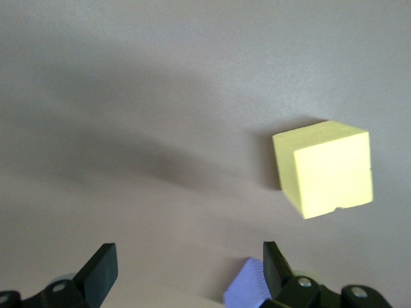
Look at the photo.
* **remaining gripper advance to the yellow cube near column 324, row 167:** 3.5 cm
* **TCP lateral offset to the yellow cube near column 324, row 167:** right 10.4 cm
